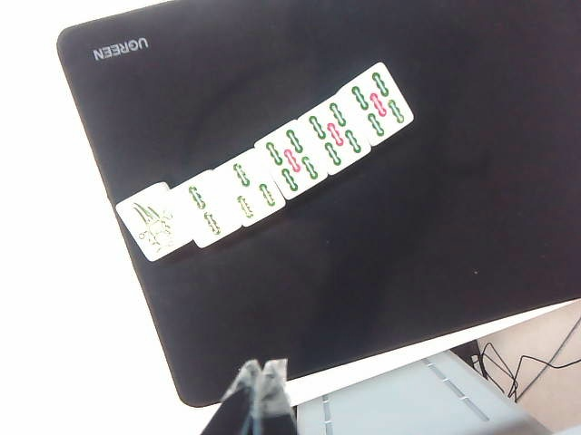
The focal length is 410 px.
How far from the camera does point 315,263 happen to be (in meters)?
0.31

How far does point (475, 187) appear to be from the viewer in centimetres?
30.7

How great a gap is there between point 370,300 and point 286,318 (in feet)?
0.22

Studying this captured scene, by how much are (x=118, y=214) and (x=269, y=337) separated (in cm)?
14.1

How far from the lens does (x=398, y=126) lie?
294mm

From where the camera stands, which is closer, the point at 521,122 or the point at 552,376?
the point at 521,122

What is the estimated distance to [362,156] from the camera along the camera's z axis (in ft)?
0.96

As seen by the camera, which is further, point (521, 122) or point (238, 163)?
point (521, 122)

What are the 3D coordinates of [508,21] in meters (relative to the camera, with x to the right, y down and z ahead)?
(0.147, -0.138, 0.289)

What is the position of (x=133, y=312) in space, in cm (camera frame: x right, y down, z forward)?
(-12.2, 7.0, 30.7)

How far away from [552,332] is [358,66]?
1.06m

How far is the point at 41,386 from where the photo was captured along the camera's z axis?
31.1cm

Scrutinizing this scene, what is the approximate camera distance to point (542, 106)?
0.987 ft

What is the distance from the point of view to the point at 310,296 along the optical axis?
313mm

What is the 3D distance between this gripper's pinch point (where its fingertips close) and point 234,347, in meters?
0.23

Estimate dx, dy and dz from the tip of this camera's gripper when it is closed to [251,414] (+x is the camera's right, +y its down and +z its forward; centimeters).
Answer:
(0.0, 0.2, -1.1)

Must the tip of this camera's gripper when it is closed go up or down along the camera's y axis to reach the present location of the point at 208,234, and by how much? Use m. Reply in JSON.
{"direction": "up", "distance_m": 0.027}

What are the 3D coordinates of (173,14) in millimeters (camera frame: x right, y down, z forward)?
(-83, -135, 275)

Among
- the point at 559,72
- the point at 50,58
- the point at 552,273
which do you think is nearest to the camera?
the point at 50,58

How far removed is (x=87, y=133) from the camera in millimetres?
283

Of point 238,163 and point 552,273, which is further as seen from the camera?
point 552,273

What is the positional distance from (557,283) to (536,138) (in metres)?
0.12

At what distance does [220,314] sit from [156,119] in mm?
148

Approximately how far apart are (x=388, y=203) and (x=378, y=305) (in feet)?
0.26

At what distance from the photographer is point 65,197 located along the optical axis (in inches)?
11.46

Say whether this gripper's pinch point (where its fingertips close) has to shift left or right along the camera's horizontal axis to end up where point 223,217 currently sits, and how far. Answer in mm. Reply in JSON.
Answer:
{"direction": "left", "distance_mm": 41}

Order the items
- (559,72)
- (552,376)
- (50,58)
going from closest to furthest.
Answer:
(50,58)
(559,72)
(552,376)
